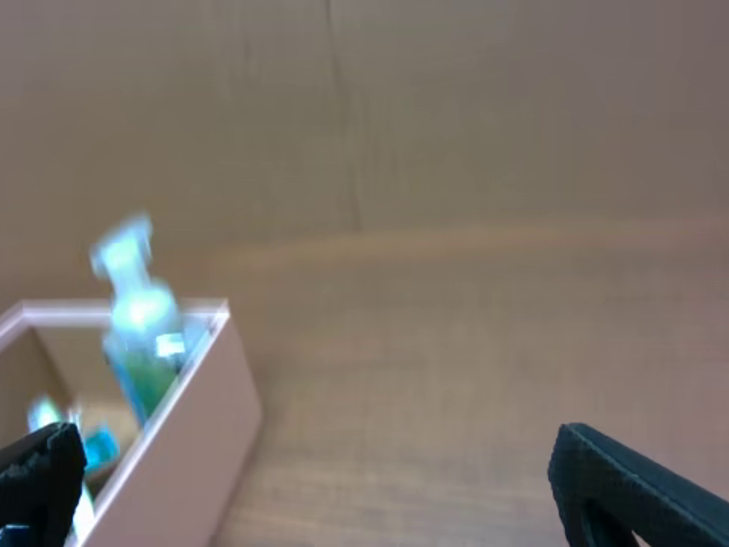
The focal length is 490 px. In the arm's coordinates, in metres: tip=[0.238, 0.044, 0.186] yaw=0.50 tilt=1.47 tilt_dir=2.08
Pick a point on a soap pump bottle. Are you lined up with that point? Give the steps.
Soap pump bottle: at (143, 342)
Spot straight below the gripper: below the image
Offset right in the image ~ -0.125 m
Offset up in the image ~ 0.182 m
Image right, in the arm's axes = (cos(yaw), sin(yaw)) = (cos(0.50), sin(0.50)) = (0.878, 0.479)
Image up, in the arm's axes = (-sin(yaw), cos(yaw)) = (-0.479, 0.878)
Move = offset right * image right + offset up * image up = -0.125 * (0.878, 0.479) + 0.182 * (-0.479, 0.878) = (-0.197, 0.100) m
Goal = tip + move = (0.238, 0.044) + (-0.197, 0.100) = (0.041, 0.144) m
Distance to move = sqrt((-0.197)**2 + 0.100**2) = 0.221 m
Lined up (within 0.02 m)? 0.221 >= 0.02, so no
